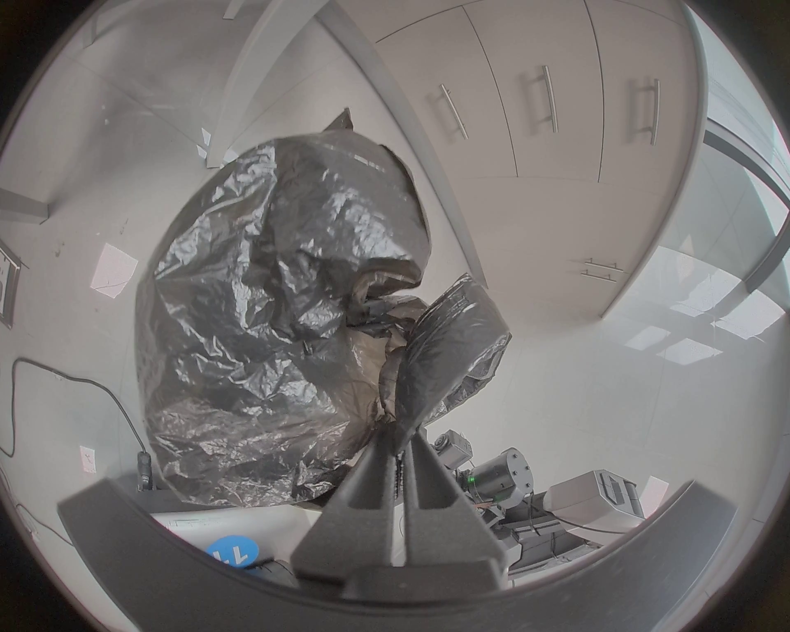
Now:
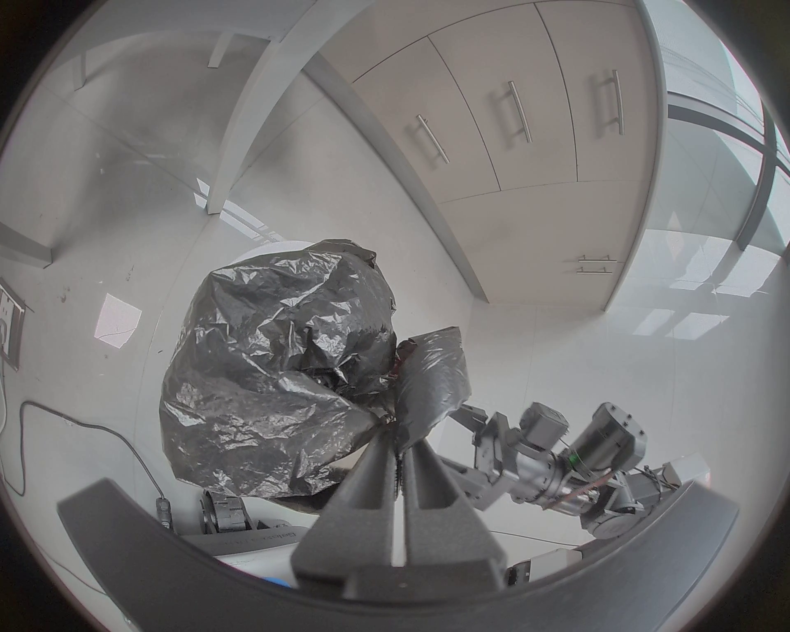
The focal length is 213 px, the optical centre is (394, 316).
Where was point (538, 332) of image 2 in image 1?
[532, 326]
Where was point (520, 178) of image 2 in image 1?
[540, 167]
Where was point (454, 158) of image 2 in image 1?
[474, 134]
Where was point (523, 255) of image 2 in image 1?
[529, 246]
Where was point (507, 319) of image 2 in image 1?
[503, 308]
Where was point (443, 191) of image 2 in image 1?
[458, 168]
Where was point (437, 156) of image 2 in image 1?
[456, 130]
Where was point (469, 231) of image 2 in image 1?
[478, 213]
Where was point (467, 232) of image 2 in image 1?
[476, 213]
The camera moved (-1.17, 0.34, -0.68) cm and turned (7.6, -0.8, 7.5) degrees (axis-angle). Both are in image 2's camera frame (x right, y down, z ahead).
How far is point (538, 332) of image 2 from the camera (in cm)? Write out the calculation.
Same point in image 1: (532, 326)
Lens distortion: too large to triangulate
Depth by eye ≈ 101.2 cm
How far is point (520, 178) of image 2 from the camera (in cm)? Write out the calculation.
Same point in image 1: (540, 167)
Lens distortion: too large to triangulate
Depth by eye ≈ 47.5 cm
